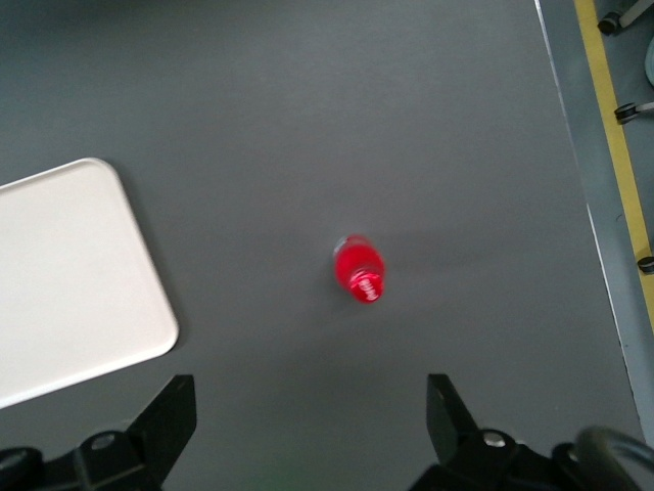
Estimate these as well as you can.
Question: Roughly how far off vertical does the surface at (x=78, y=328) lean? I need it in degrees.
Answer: 90°

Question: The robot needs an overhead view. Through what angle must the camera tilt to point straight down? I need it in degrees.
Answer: 7°

